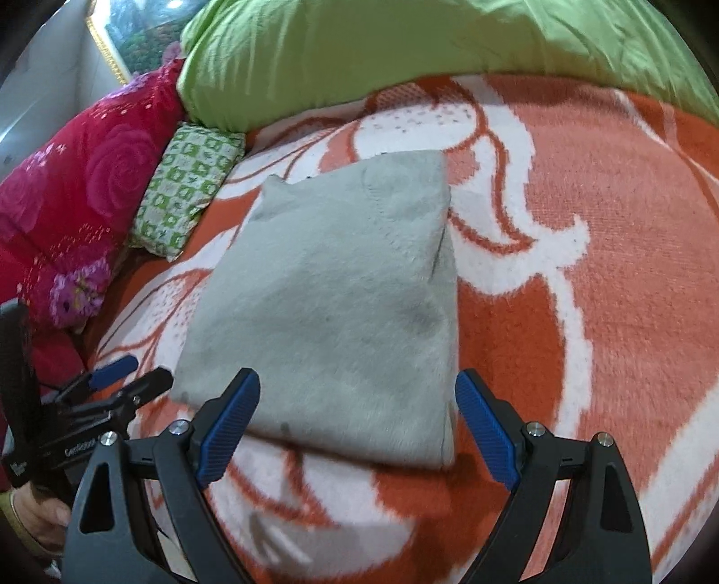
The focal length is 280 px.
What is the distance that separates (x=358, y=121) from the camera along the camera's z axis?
0.441 meters

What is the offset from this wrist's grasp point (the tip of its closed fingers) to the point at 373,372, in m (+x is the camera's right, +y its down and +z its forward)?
(0.008, 0.009, 0.036)

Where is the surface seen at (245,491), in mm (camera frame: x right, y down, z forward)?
(-96, 165, 178)

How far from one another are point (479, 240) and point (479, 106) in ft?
0.867

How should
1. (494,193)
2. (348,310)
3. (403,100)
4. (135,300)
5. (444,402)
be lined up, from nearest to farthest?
1. (444,402)
2. (348,310)
3. (494,193)
4. (403,100)
5. (135,300)

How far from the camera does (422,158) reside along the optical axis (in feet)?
0.871

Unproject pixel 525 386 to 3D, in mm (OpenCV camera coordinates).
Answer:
(111, 59, 151)

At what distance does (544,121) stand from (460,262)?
26.8 centimetres

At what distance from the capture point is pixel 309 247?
8.94 inches

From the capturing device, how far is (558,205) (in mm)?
209

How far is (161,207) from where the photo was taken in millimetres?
541

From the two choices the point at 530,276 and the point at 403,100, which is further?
the point at 403,100

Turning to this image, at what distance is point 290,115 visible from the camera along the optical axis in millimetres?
515

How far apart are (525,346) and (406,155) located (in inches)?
9.16

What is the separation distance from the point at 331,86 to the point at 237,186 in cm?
30.8

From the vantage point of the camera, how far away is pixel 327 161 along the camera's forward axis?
1.358 feet

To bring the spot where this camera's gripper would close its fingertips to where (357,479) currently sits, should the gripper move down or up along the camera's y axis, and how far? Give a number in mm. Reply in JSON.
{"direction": "down", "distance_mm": 90}

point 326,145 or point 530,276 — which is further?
point 326,145

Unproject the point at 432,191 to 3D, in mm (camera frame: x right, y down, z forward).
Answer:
(68, -98, 233)

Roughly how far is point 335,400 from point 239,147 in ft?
2.384

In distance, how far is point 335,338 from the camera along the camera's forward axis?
0.595ft

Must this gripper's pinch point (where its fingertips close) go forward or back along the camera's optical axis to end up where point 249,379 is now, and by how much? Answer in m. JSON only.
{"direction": "back", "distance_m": 0.024}

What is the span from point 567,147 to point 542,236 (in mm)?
153

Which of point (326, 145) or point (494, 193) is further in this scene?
point (326, 145)

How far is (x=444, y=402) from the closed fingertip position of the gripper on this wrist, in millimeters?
55

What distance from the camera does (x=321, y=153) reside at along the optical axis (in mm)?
437

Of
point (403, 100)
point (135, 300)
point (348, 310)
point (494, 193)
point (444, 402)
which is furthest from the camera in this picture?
point (135, 300)
